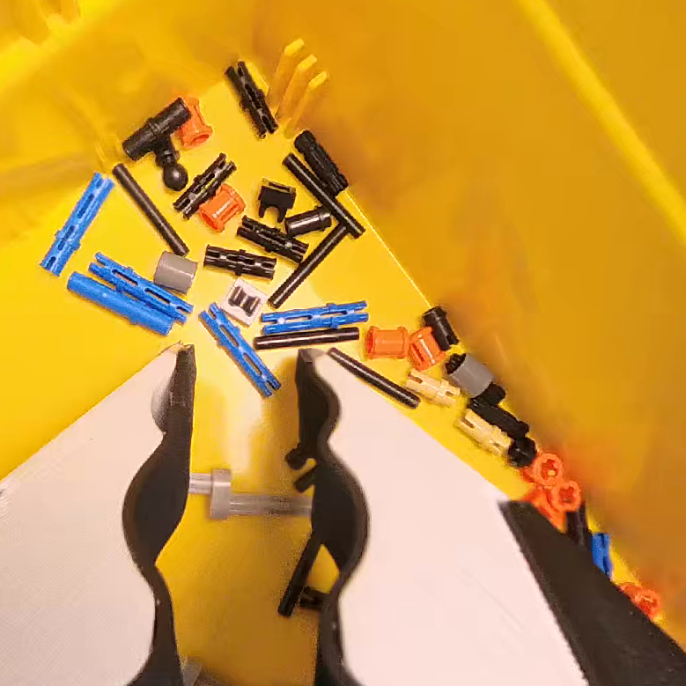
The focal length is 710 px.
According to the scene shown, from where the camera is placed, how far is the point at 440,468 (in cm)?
10.3

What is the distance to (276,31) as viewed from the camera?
14.8 centimetres

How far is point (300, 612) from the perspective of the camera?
0.157 meters

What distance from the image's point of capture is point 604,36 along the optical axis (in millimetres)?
93

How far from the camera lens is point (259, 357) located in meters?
0.159

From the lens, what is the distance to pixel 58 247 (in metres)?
0.148

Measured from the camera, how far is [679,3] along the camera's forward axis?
83mm
